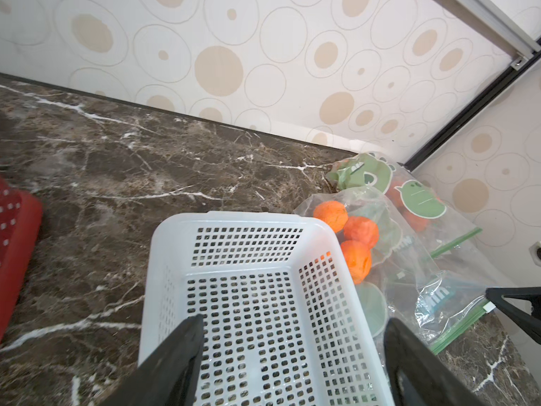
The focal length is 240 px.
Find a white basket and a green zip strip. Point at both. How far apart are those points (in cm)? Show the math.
White basket: at (256, 270), depth ≈ 40.4 cm
Green zip strip: at (444, 248), depth ≈ 51.4 cm
Offset in the image plane ≈ 39.3 cm
Depth offset = 51.4 − 40.4 = 11.0 cm
Total distance = √(offset in the image plane² + depth offset²) = √(39.3² + 11.0²) = 40.8 cm
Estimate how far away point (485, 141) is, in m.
0.743
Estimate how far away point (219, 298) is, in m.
0.354
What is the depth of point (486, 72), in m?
0.688
